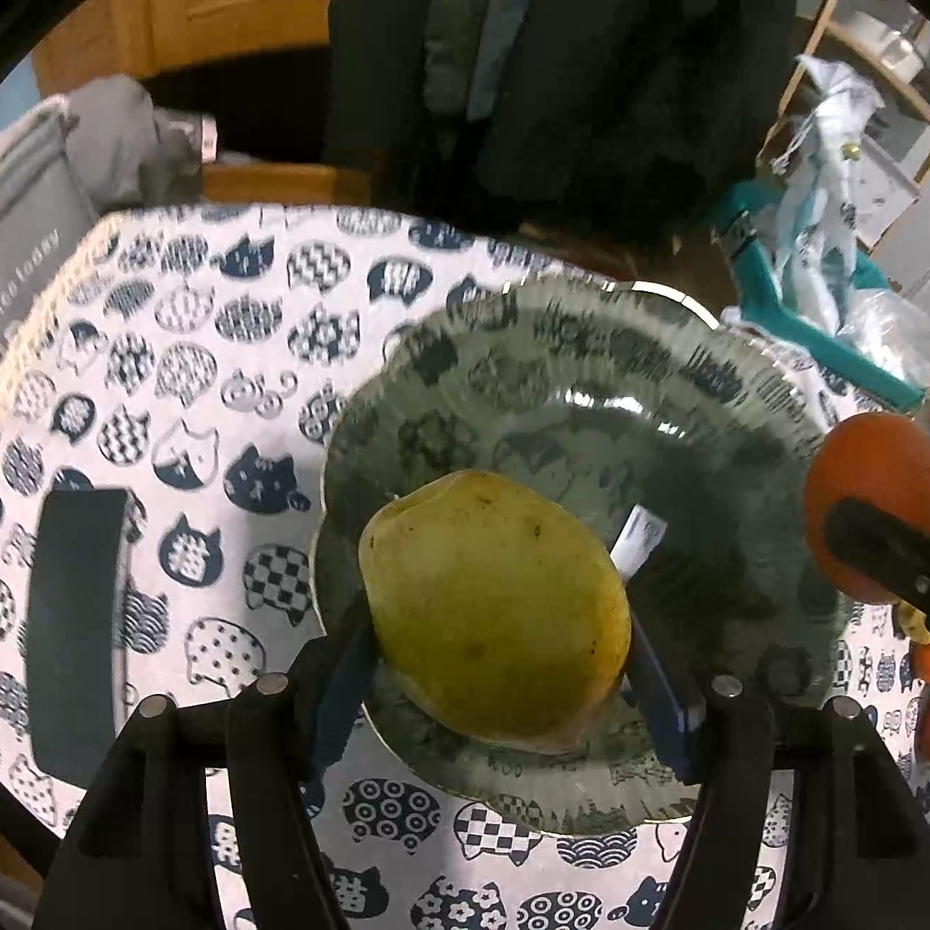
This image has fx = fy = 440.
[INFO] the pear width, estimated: 5.5 centimeters
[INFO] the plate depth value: 25.0 centimeters
